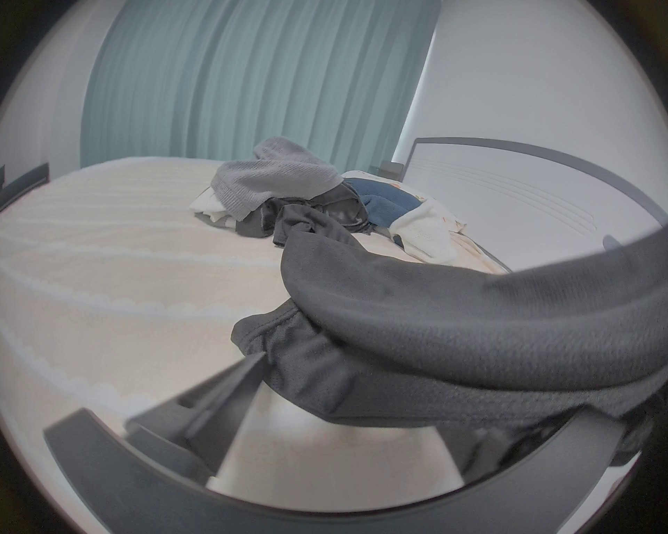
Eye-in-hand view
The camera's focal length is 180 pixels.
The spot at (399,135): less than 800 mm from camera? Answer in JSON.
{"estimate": false}
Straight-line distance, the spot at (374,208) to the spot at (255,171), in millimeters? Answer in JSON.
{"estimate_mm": 233}
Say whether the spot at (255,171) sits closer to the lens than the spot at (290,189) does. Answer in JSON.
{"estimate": true}
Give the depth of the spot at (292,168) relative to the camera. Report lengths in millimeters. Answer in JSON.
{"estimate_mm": 238}
